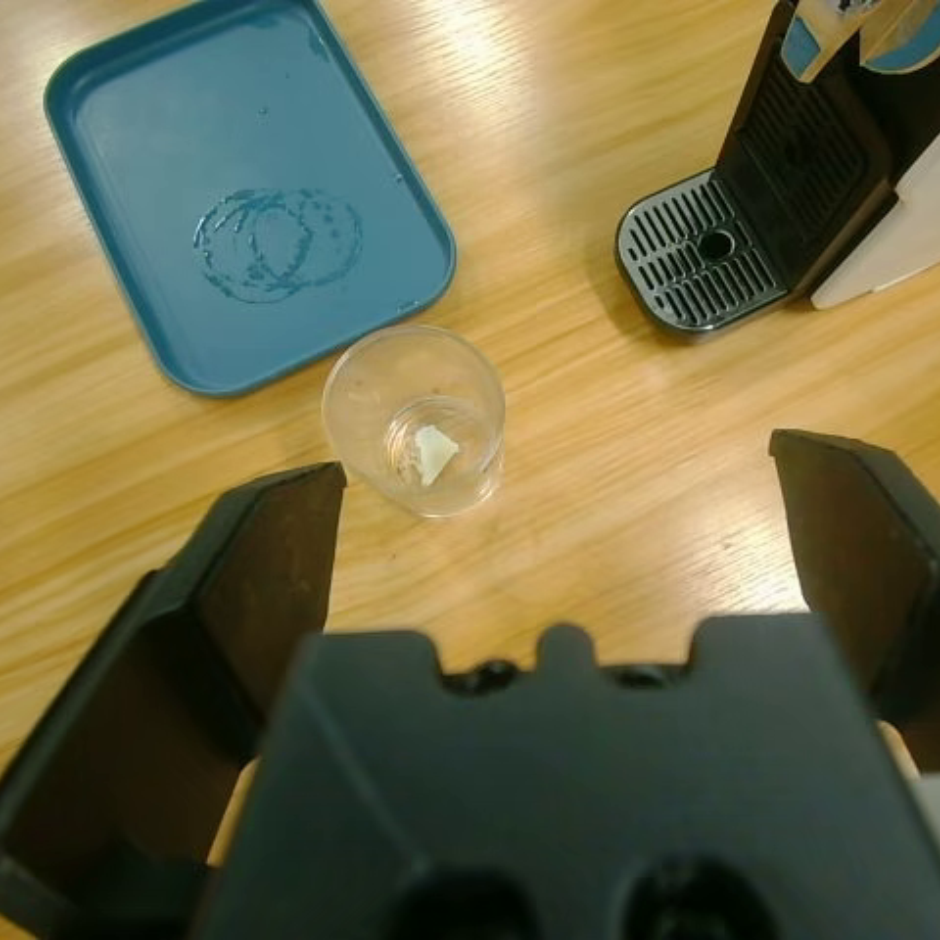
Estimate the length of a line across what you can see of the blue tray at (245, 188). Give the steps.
True size ≈ 17.2 cm
Edges: (104, 249), (384, 118)
Size in the image = sqrt((384 - 104)^2 + (249 - 118)^2) = 309 px
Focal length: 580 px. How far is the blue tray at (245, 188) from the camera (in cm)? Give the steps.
Distance = focal length * true size / size in the image = 580 * 17.2 / 309 = 32.3 cm
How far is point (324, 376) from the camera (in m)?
0.317
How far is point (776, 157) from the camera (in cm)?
27.5
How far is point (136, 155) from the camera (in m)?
0.329
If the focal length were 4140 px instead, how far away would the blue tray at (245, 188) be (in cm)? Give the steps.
Distance = focal length * true size / size in the image = 4140 * 17.2 / 309 = 230.4 cm
